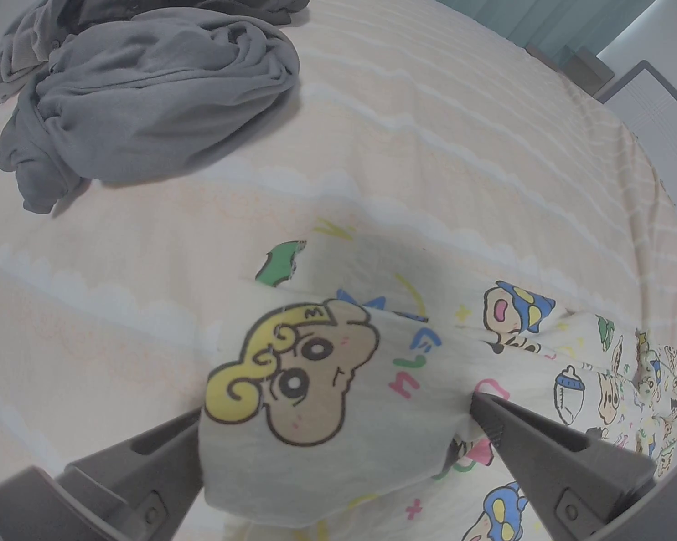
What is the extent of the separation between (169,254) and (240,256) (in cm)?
3.2

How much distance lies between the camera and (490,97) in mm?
212

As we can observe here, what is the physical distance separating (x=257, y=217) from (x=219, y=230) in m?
0.017

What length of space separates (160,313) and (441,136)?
0.198m

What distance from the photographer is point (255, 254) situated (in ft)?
0.319

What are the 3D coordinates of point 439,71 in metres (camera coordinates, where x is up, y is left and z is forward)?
(0.222, -0.105, 0.200)

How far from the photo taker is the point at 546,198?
16.5 cm

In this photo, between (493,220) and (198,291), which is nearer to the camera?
(198,291)

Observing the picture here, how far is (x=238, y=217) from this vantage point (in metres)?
0.101

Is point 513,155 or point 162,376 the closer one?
point 162,376

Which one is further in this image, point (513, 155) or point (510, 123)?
point (510, 123)

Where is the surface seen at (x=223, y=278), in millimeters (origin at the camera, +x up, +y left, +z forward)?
(-3, 47, 92)

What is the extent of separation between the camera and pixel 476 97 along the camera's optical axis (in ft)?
0.651

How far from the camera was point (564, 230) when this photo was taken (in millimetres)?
157

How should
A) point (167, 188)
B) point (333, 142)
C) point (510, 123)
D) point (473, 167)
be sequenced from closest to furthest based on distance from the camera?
point (167, 188) → point (333, 142) → point (473, 167) → point (510, 123)

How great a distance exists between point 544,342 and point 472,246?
7.1 cm

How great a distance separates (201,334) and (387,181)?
0.115 meters

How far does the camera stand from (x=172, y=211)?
0.096m

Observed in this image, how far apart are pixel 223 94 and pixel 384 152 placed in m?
0.090

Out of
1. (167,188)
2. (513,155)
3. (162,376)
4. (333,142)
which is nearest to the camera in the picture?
(162,376)

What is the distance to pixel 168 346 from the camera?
0.079 metres

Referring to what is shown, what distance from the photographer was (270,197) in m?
0.107

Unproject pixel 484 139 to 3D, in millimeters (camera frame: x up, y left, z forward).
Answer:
(115, -123, 167)
